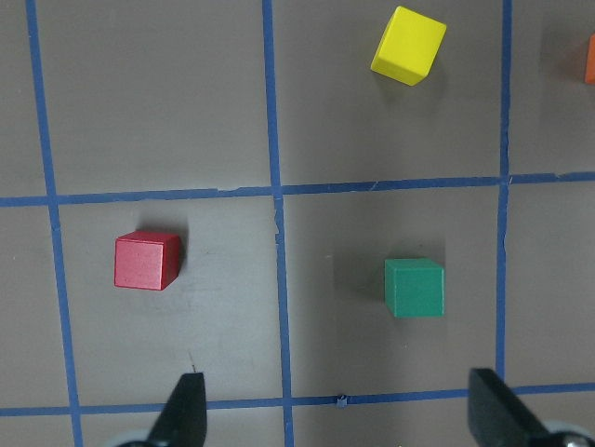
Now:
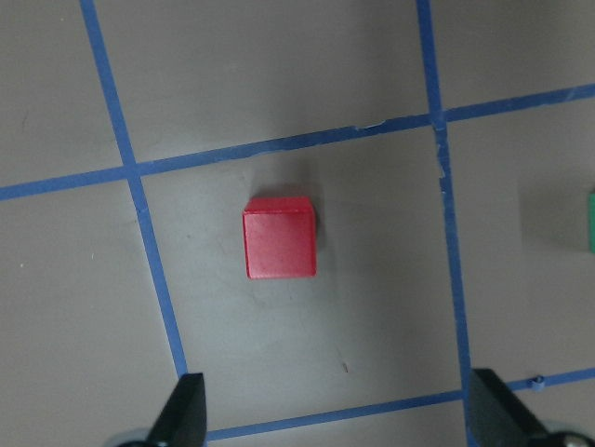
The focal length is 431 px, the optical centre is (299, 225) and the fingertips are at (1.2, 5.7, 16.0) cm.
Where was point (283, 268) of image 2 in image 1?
[140, 281]
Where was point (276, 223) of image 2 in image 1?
[140, 248]
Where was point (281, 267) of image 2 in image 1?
[139, 280]
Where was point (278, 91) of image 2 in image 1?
[164, 158]
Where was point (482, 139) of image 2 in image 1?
[308, 209]
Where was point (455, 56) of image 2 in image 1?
[291, 149]
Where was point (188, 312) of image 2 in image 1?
[79, 309]
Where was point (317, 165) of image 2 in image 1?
[187, 212]
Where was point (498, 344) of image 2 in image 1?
[313, 364]
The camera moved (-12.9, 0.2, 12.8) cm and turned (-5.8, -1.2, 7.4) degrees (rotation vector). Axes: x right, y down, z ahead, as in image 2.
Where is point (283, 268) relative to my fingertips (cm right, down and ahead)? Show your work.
Same point in image 1: (140, 281)
Lens distortion: small
Without the rotation = (140, 281) rotated by (5.8, 1.2, -7.4) degrees = (157, 256)
Parallax in x = 157 - 283 = -126 px
Pixels from centre = 157 - 299 = -142 px
Depth = (focal length · move right - pixels from centre · move ahead) / parallax = (431 · (-12.9) - (-142) · 12.8) / (-126) = (-5559.9 - (-1817.6)) / (-126) = -3742.3 / (-126) = 29.7 cm
Right of the camera = (x - centre x) · depth / focal length = (283 - 299) · 29.7 / 431 = -1.1 cm
Down from the camera = (y - centre y) · depth / focal length = (268 - 225) · 29.7 / 431 = 3.0 cm
Offset = (right, down, depth) - fingertips = (-1.1, 3.0, 29.7) - (1.2, 5.7, 16.0) = (-2.3, -2.7, 13.7) cm
If I closed now, would that point be between the fingertips? no
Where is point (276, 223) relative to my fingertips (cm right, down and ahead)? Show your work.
Same point in image 1: (140, 248)
Lens distortion: small
Without the rotation = (140, 248) rotated by (5.8, 1.2, -7.4) degrees = (152, 224)
Parallax in x = 152 - 276 = -124 px
Pixels from centre = 152 - 299 = -147 px
Depth = (focal length · move right - pixels from centre · move ahead) / parallax = (431 · (-12.9) - (-147) · 12.8) / (-124) = (-5559.9 - (-1881.6)) / (-124) = -3678.3 / (-124) = 29.7 cm
Right of the camera = (x - centre x) · depth / focal length = (276 - 299) · 29.7 / 431 = -1.6 cm
Down from the camera = (y - centre y) · depth / focal length = (223 - 225) · 29.7 / 431 = -0.1 cm
Offset = (right, down, depth) - fingertips = (-1.6, -0.1, 29.7) - (1.2, 5.7, 16.0) = (-2.8, -5.8, 13.7) cm
If I closed now, would that point be between the fingertips? no
